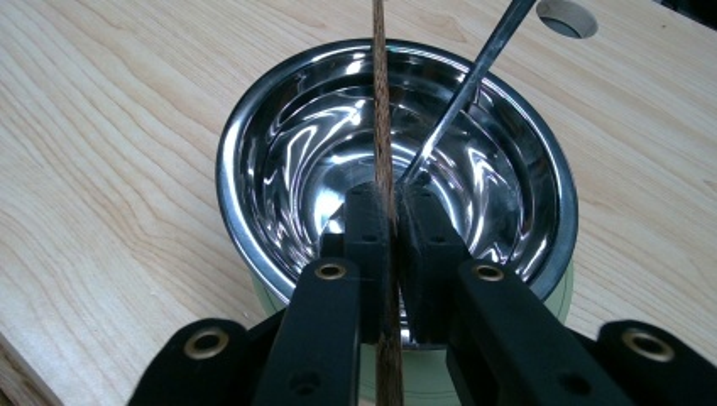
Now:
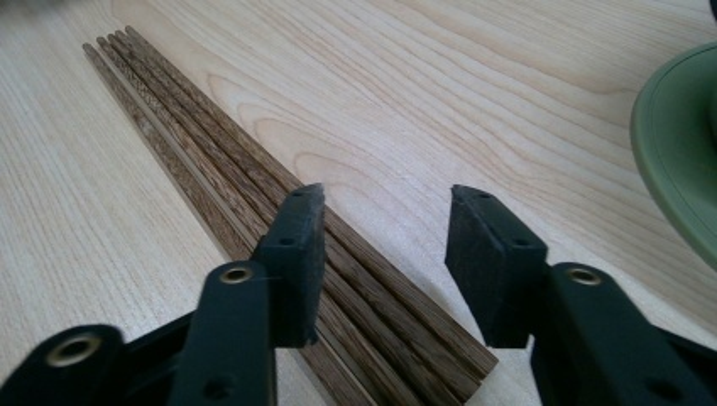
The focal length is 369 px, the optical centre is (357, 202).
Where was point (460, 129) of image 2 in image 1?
[112, 190]
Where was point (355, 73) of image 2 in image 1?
[29, 129]
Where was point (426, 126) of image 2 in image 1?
[81, 187]
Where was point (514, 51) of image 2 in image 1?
[193, 106]
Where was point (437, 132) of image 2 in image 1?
[89, 194]
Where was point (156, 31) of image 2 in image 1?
out of view
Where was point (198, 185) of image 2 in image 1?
out of view
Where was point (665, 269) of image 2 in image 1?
[229, 312]
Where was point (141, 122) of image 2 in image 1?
out of view
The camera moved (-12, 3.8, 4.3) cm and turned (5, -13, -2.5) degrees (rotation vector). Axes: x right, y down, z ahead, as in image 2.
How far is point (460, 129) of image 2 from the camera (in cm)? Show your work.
Same point in image 1: (112, 190)
Lens distortion: small
With the camera's turn undone = (112, 190) rotated by (-5, 13, 2.5) degrees = (218, 214)
Parallax in x = 218 − 460 = -242 px
Pixels from centre = 218 − 357 = -139 px
Depth = (focal length × move right − pixels from centre × move ahead) / parallax = (369 × (-12) − (-139) × 4.3) / (-242) = (-4428 − (-597.7)) / (-242) = -3830.3 / (-242) = 15.8 cm
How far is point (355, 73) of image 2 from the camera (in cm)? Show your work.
Same point in image 1: (29, 129)
Lens distortion: small
With the camera's turn undone = (29, 129) rotated by (-5, 13, 2.5) degrees = (161, 160)
Parallax in x = 161 − 355 = -194 px
Pixels from centre = 161 − 357 = -196 px
Depth = (focal length × move right − pixels from centre × move ahead) / parallax = (369 × (-12) − (-196) × 4.3) / (-194) = (-4428 − (-842.8)) / (-194) = -3585.2 / (-194) = 18.5 cm
